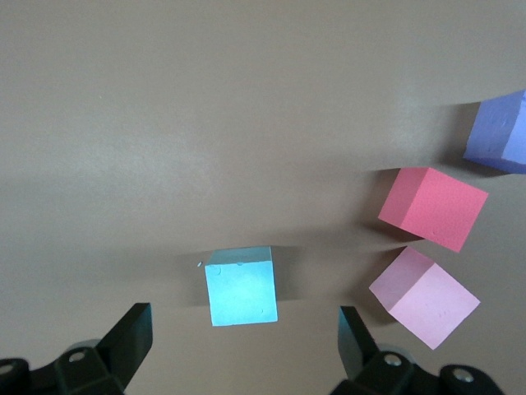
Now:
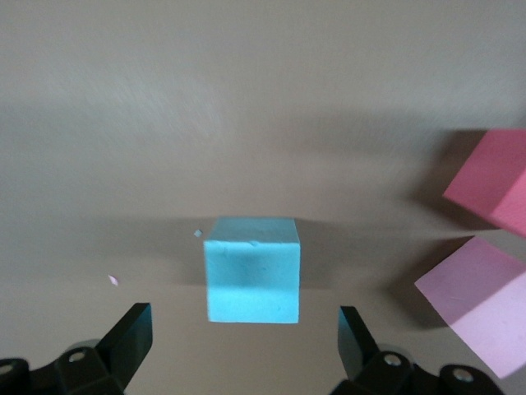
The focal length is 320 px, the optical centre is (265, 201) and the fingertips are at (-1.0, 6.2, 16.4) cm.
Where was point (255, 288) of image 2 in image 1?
[243, 297]
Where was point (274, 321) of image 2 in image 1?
[259, 321]
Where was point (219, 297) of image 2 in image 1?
[218, 306]
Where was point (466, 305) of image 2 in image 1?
[399, 295]
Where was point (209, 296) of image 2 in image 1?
[211, 307]
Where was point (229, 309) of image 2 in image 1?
[226, 315]
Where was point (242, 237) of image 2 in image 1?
[231, 260]
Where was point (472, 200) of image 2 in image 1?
[392, 218]
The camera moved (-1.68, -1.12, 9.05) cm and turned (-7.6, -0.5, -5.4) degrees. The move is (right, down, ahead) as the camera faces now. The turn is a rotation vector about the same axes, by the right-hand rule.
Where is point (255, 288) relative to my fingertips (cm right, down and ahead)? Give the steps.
In image 1: (243, 297)
Lens distortion: small
With the camera's turn undone = (243, 297) rotated by (7.6, 0.5, 5.4) degrees = (240, 250)
Disparity in y = 250 − 288 = -38 px
Pixels from centre = 250 − 201 = 49 px
Depth = (focal length × move down − pixels from centre × move ahead) ÷ disparity = (320 × (-1.12) − 49 × 9.05) ÷ (-38) = (-358.4 − 443.45) ÷ (-38) = -801.85 ÷ (-38) = 21.1 cm
Right of the camera = (x − centre x) × depth ÷ focal length = (255 − 265) × 21.1 ÷ 320 = -0.7 cm
Down from the camera = (y − centre y) × depth ÷ focal length = (288 − 201) × 21.1 ÷ 320 = 5.7 cm
From the fingertips = (right, down, depth) − fingertips = (-0.7, 5.7, 21.1) − (-1.0, 6.2, 16.4) = (0.3, -0.5, 4.7) cm
Would closing now pinch that exact spot? no
